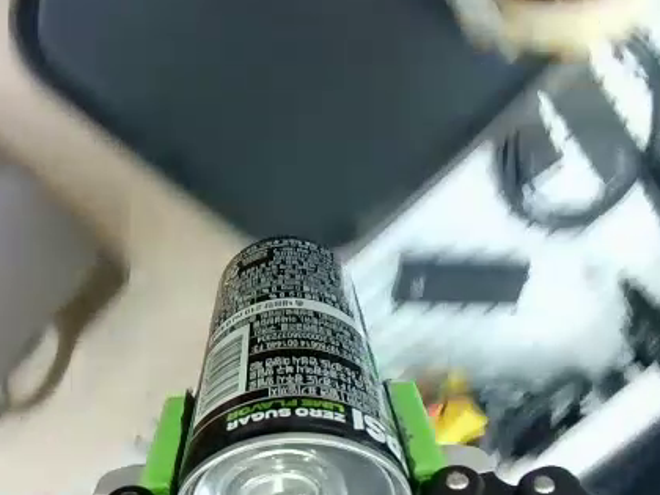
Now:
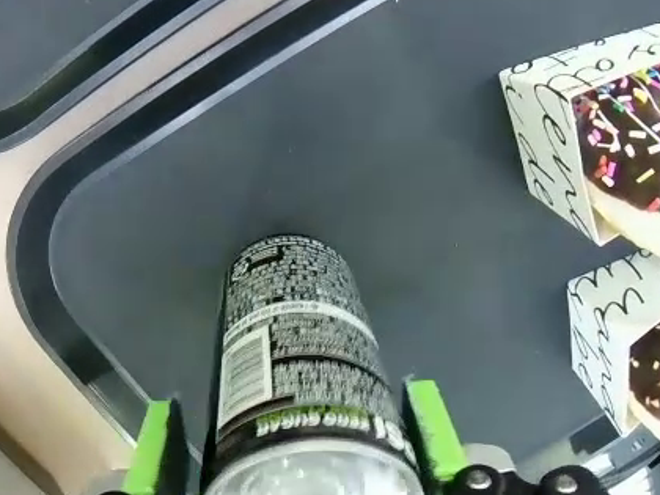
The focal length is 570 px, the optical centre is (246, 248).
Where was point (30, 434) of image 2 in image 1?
[60, 187]
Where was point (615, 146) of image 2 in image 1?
out of view
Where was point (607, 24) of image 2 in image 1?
out of view
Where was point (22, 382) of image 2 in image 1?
[45, 140]
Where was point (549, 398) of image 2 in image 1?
[458, 49]
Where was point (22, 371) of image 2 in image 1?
[43, 130]
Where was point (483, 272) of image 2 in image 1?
out of view
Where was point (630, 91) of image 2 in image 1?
out of view
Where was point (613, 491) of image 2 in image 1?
[617, 214]
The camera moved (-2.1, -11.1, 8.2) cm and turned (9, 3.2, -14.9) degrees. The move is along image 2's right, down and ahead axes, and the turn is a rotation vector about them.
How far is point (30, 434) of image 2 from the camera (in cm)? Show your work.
Match in image 1: (60, 187)
Lens distortion: too large to triangulate
Depth by eye ≈ 26.5 cm
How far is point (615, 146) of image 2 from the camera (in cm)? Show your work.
Match in image 1: out of view, so can't triangulate
Depth by eye ≈ 14.5 cm
